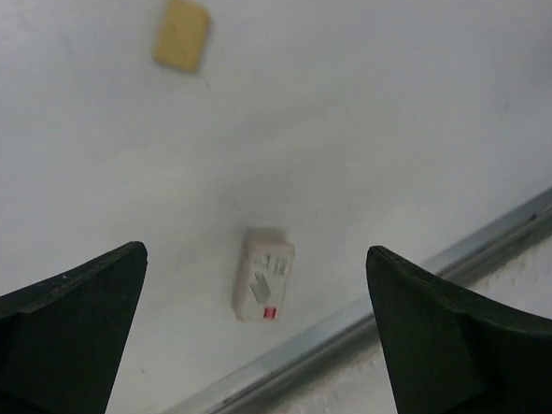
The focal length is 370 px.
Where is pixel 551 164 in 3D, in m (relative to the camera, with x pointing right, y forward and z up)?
(0.241, 0.321, 0.037)

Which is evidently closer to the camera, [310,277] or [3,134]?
[3,134]

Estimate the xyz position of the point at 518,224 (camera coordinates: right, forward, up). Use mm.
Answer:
(218, 330, -16)

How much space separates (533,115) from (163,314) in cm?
32.3

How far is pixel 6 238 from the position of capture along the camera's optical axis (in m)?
0.193

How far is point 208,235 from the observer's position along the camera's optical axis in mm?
233

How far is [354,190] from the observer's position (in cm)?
26.0

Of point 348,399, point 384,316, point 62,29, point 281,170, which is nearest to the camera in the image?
point 384,316

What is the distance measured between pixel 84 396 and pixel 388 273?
10.0 centimetres

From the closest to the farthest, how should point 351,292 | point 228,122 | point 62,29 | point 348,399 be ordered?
point 62,29
point 228,122
point 351,292
point 348,399

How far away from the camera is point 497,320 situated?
0.073m

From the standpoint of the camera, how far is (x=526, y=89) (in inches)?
11.27

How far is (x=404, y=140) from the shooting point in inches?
10.33

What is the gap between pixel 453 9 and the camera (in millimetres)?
245

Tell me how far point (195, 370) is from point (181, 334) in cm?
3.4

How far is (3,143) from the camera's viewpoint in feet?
0.592

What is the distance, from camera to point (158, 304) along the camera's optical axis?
0.235 metres

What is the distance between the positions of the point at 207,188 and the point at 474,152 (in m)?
0.209

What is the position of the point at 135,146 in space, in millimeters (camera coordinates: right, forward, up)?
(-79, 203, 34)

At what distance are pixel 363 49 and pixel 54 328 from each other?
0.732 feet

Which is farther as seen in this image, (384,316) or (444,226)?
(444,226)

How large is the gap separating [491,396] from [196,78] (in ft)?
0.631

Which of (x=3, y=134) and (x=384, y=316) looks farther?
(x=3, y=134)
